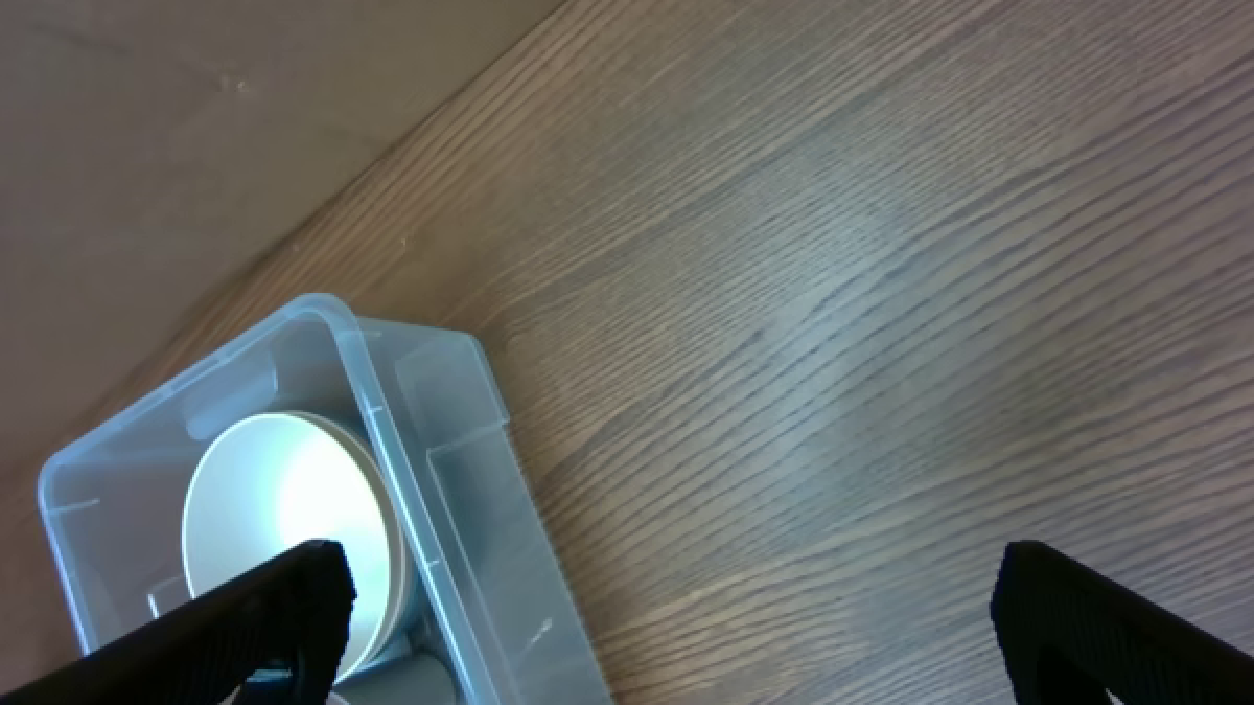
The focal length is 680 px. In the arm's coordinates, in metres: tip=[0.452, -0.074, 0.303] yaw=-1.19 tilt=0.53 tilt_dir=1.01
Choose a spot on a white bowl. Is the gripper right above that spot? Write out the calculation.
White bowl: at (285, 490)
Going straight down, the gripper lands at: (841, 391)
Offset right in the picture ≈ -0.348 m
Offset up in the picture ≈ -0.074 m
Picture right, in the arm's axes = (cos(yaw), sin(yaw)) = (cos(-1.19), sin(-1.19)) = (0.372, -0.928)
Picture up, in the arm's axes = (-sin(yaw), cos(yaw)) = (0.928, 0.372)
Move = offset right * picture right + offset up * picture up = -0.348 * (0.372, -0.928) + (-0.074) * (0.928, 0.372) = (-0.198, 0.295) m
New position = tip + move = (0.452, -0.074) + (-0.198, 0.295) = (0.254, 0.221) m
Length of the move = sqrt((-0.198)^2 + 0.295^2) = 0.355 m
Lined up (within 0.02 m)? 0.355 >= 0.02, so no
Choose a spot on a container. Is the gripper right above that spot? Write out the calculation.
Container: at (391, 377)
Going straight down, the gripper lands at: (841, 391)
Offset right in the picture ≈ -0.223 m
Offset up in the picture ≈ 0.007 m
Picture right, in the arm's axes = (cos(yaw), sin(yaw)) = (cos(-1.19), sin(-1.19)) = (0.372, -0.928)
Picture up, in the arm's axes = (-sin(yaw), cos(yaw)) = (0.928, 0.372)
Move = offset right * picture right + offset up * picture up = -0.223 * (0.372, -0.928) + 0.007 * (0.928, 0.372) = (-0.076, 0.210) m
New position = tip + move = (0.452, -0.074) + (-0.076, 0.210) = (0.376, 0.136) m
Length of the move = sqrt((-0.076)^2 + 0.210^2) = 0.223 m
Lined up (within 0.02 m)? 0.223 >= 0.02, so no
